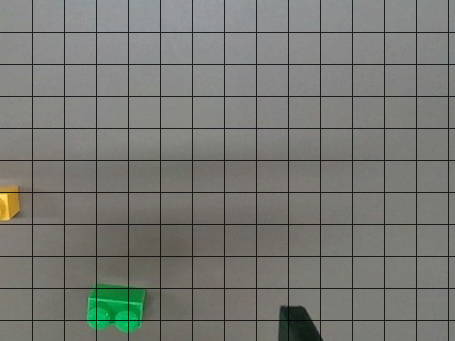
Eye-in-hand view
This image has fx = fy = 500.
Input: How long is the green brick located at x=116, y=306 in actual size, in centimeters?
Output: 6.6 cm
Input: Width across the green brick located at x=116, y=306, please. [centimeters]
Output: 4.6 cm
